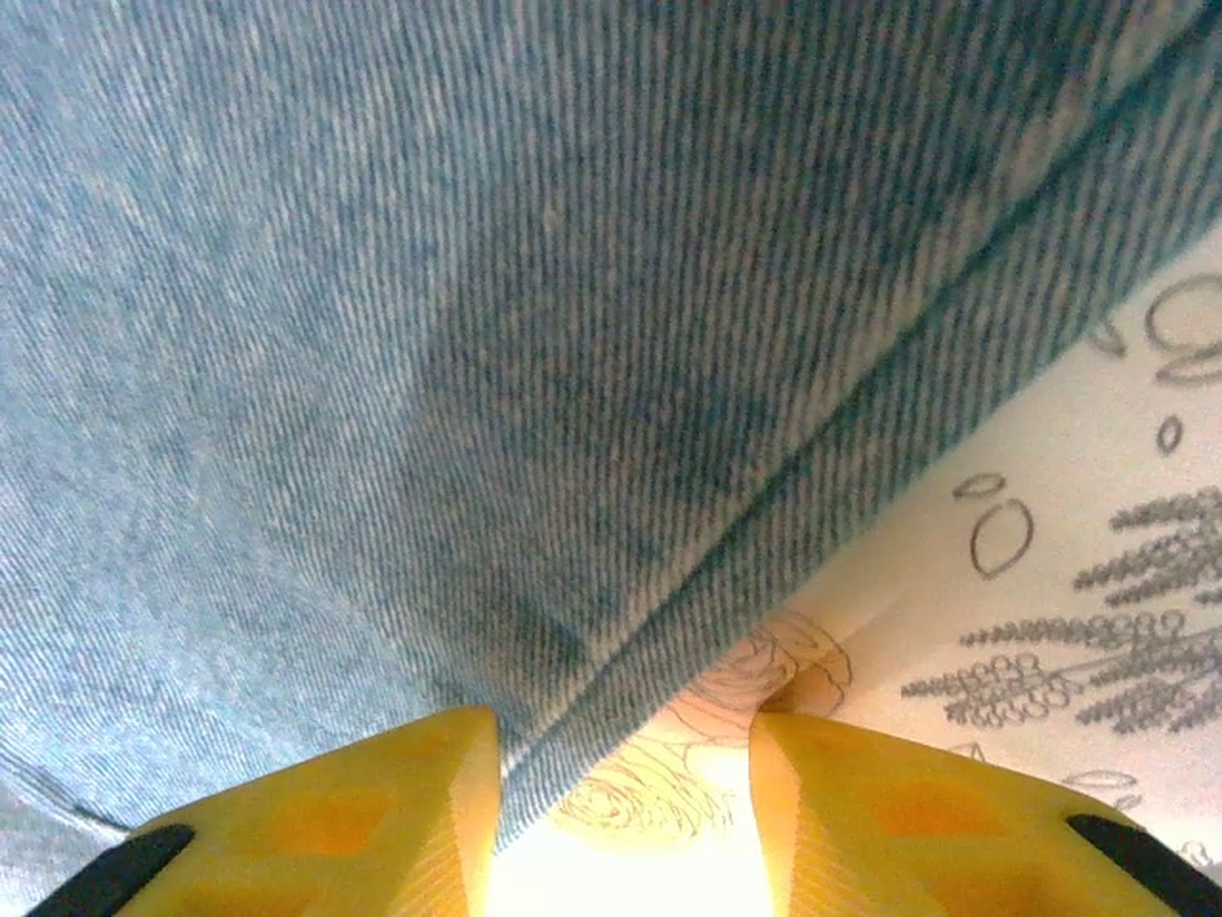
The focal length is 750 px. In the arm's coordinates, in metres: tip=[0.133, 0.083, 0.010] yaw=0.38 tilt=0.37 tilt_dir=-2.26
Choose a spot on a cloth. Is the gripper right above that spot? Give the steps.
Cloth: pixel (464, 352)
Where the gripper would land: (626, 742)
Offset right in the image ≈ -0.015 m
Offset up in the image ≈ 0.052 m
Image right, in the arm's axes = (cos(yaw), sin(yaw)) = (cos(0.38), sin(0.38)) = (0.929, 0.371)
Image up, in the arm's axes = (-sin(yaw), cos(yaw)) = (-0.371, 0.929)
Move = offset right × image right + offset up × image up = -0.015 × (0.929, 0.371) + 0.052 × (-0.371, 0.929) = (-0.033, 0.043) m
New position = tip + move = (0.133, 0.083) + (-0.033, 0.043) = (0.100, 0.126) m
Distance to move = √((-0.033)² + 0.043²) = 0.054 m
Lined up (within 0.02 m)? 0.054 ≥ 0.02, so no
